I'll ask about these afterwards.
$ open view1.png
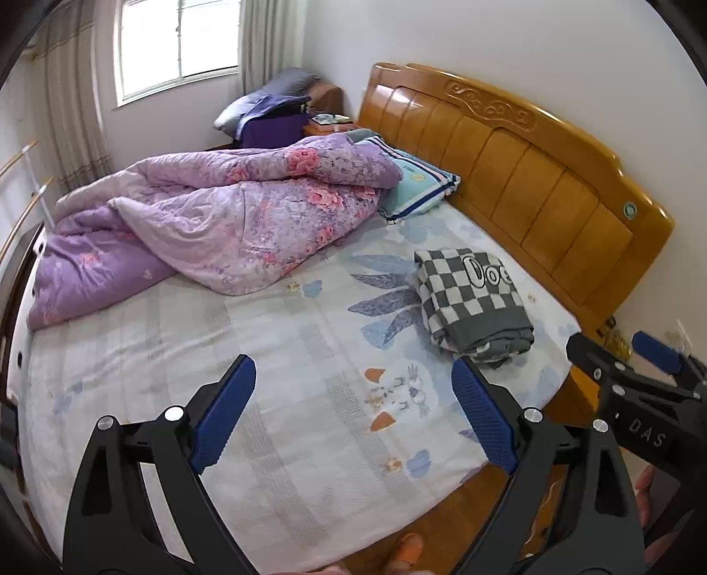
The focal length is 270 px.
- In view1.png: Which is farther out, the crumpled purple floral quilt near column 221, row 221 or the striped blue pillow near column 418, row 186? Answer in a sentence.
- The striped blue pillow is the more distant one.
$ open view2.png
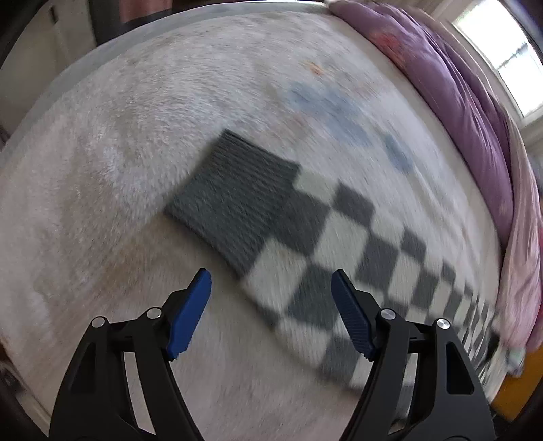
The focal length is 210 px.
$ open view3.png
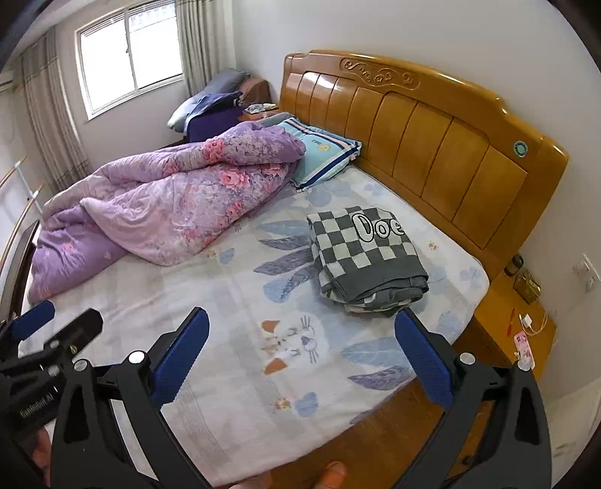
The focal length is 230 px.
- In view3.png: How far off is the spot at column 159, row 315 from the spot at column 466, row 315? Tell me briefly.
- About 972mm, straight-line.
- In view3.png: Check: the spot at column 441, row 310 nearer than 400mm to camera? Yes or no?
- no
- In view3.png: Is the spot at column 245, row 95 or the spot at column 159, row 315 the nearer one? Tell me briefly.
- The spot at column 159, row 315.
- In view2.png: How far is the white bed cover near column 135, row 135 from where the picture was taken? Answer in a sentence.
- I'd estimate 132mm.
